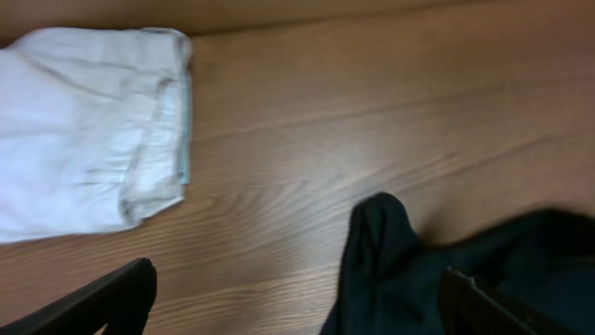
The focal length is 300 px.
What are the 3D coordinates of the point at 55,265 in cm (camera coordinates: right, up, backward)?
(-31.8, -12.7, -39.0)

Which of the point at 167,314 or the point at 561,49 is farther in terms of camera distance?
the point at 561,49

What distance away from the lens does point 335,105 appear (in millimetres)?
467

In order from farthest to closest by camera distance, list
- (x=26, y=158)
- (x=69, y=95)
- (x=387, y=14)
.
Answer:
(x=387, y=14), (x=69, y=95), (x=26, y=158)

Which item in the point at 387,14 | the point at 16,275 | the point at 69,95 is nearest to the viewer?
the point at 69,95

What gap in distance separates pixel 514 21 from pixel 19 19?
750mm

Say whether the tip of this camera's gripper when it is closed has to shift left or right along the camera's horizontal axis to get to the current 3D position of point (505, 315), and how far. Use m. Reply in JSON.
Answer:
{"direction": "right", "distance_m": 0.046}

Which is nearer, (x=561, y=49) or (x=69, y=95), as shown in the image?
(x=69, y=95)

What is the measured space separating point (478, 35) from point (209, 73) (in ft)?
1.496

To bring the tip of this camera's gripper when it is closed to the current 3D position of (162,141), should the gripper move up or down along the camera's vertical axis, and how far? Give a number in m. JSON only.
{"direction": "up", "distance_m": 0.064}

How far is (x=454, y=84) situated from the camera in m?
0.491

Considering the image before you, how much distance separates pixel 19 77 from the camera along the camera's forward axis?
1.125 ft

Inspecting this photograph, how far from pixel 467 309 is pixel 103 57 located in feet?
1.477

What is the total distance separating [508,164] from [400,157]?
17.5 cm

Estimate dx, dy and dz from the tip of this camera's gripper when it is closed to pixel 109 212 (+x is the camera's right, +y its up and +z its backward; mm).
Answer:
(-196, -12, -216)

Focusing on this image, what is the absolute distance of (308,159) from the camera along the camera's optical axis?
44.6 cm

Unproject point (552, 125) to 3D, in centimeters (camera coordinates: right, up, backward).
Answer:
(41.6, 7.1, -49.0)

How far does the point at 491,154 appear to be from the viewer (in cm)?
47.1

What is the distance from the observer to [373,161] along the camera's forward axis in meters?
0.453

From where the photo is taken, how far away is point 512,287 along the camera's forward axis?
1.388 feet

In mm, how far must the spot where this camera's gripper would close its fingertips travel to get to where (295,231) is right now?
332

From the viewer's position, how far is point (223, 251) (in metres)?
0.410

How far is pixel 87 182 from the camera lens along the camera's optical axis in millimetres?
318

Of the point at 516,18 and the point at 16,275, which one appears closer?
the point at 16,275

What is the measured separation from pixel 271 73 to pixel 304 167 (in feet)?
0.514

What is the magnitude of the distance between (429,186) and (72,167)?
46.1 cm

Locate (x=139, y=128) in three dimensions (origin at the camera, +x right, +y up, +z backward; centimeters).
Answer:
(-18.3, 4.6, -34.7)
